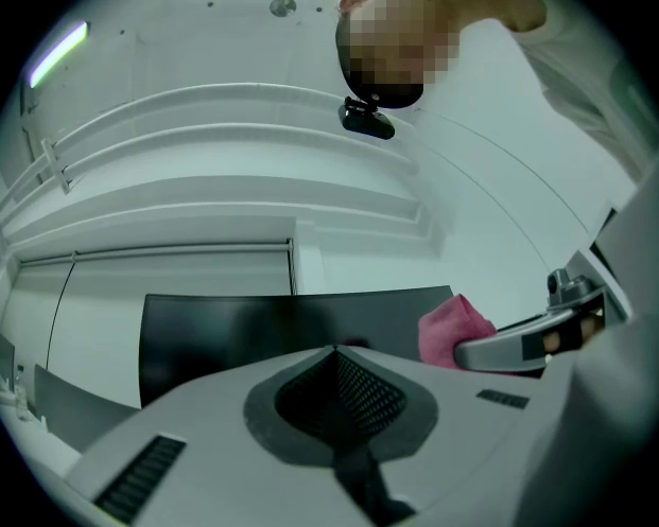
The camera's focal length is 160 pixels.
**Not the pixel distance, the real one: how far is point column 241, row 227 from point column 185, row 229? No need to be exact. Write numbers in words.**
thirty-four centimetres

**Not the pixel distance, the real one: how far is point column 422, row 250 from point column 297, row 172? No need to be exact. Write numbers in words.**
ninety-seven centimetres

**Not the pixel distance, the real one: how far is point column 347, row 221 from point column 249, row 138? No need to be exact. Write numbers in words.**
eighty-eight centimetres

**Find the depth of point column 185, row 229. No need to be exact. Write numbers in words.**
seventy-two centimetres

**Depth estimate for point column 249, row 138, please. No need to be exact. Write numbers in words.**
eighty-six centimetres

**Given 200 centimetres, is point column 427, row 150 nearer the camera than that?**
yes

